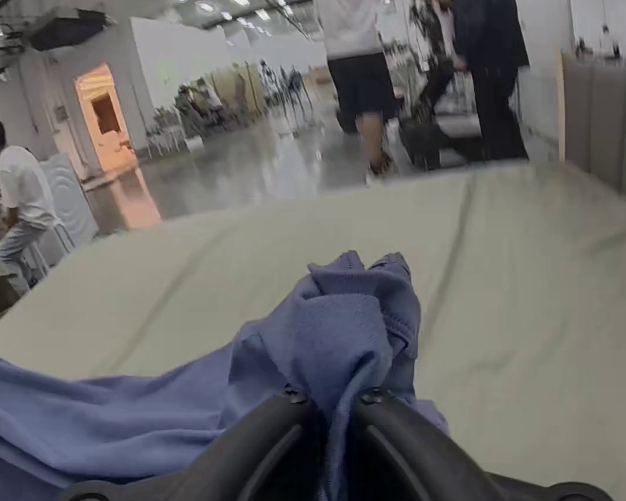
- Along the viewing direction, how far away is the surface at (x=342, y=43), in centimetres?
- 192.5 centimetres
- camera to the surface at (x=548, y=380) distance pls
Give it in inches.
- 13.8 inches
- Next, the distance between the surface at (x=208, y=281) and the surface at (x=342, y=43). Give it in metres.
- 1.895 metres
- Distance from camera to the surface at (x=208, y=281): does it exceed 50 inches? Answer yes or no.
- No
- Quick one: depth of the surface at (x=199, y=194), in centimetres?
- 321.5 centimetres
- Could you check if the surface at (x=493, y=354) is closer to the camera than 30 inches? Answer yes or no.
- Yes
